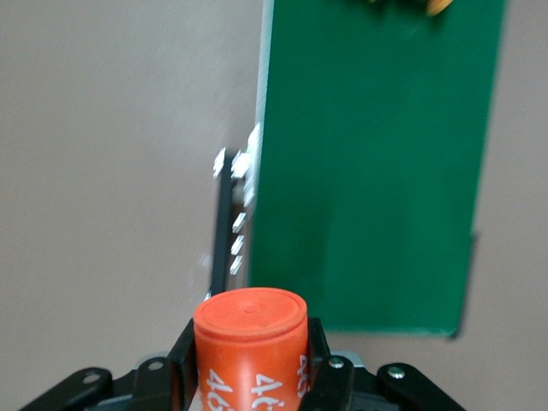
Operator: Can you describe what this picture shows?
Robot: A black gripper has an orange cylinder with white lettering between its jaws, near a large green rectangular object on a plain greyish-beige surface.
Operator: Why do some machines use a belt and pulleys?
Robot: They carry turning motion from one shaft to another, and can change its speed.
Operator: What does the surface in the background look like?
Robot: Plain, smooth and greyish-beige
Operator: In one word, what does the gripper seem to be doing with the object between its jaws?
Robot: Holding
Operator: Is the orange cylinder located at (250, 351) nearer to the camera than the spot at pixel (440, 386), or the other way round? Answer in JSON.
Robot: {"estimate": "orange cylinder located at (250, 351)"}
